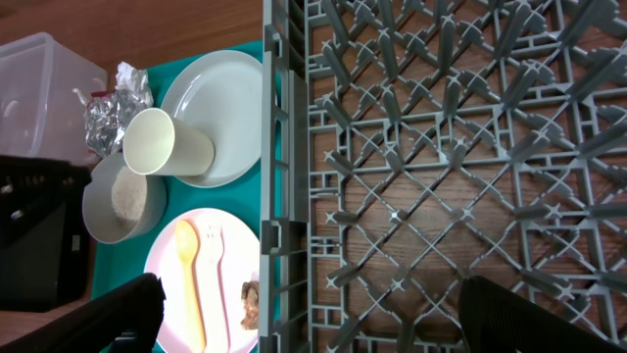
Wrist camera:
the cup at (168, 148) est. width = 2.6 in
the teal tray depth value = 15.9 in
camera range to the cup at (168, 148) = 13.5 in
